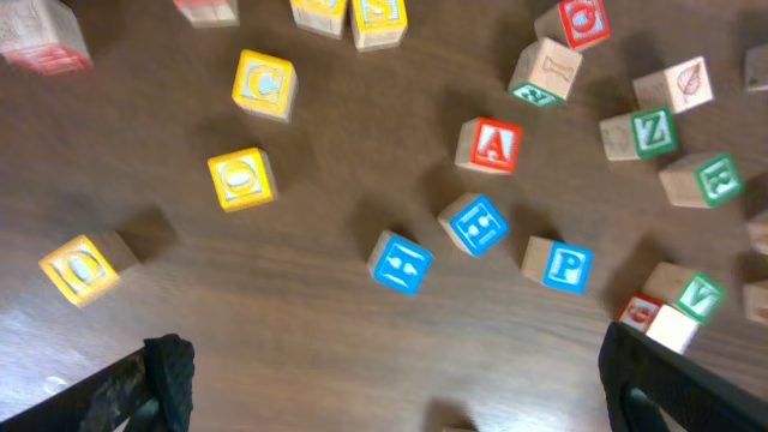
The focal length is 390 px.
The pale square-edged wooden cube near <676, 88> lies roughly 11.2 inches from the fingertips.
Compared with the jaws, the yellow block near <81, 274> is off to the left.
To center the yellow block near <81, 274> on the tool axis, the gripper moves 6.9 inches left and 2.2 inches down.
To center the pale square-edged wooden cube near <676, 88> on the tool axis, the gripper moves 7.8 inches right and 1.4 inches up.
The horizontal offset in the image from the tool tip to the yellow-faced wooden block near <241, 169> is 3.3 inches left.
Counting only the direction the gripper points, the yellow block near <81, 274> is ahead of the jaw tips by 4.6 inches.
